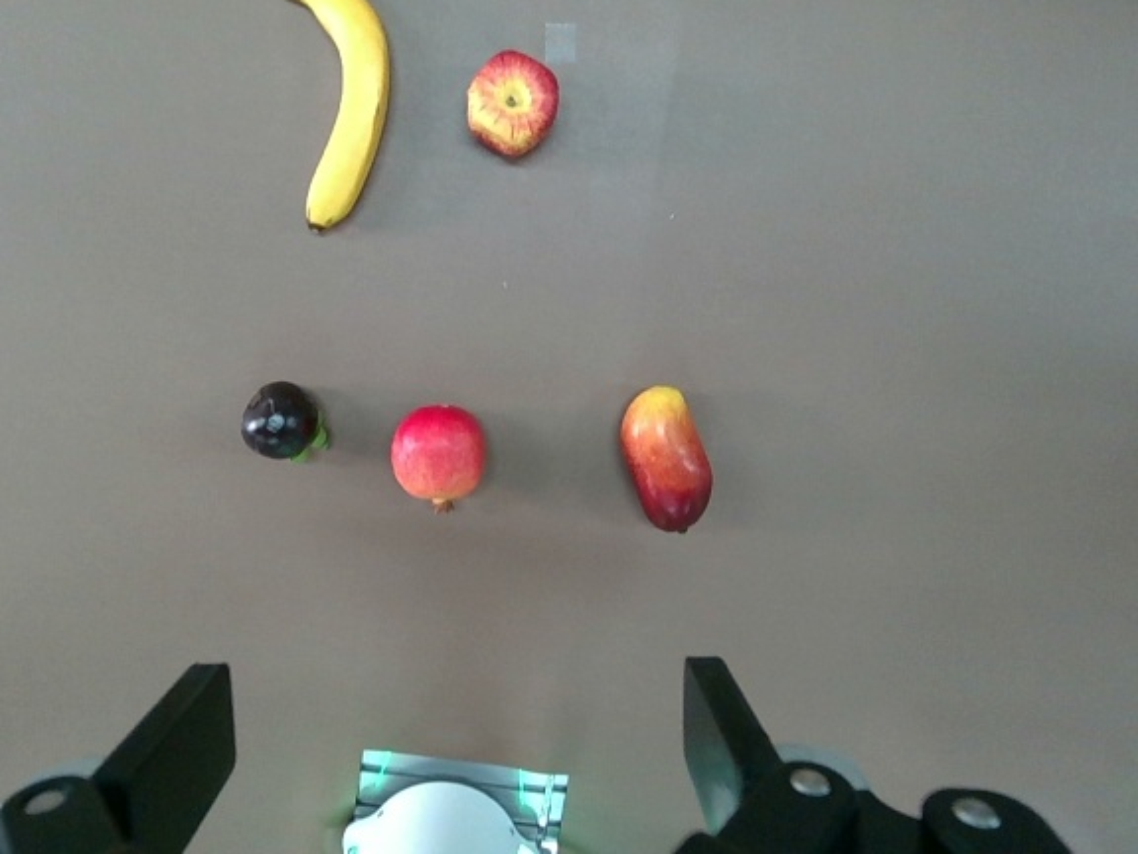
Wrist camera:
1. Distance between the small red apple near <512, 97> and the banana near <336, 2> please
About 14.9 cm
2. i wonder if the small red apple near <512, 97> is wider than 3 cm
Yes
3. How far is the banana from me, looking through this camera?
About 56.6 cm
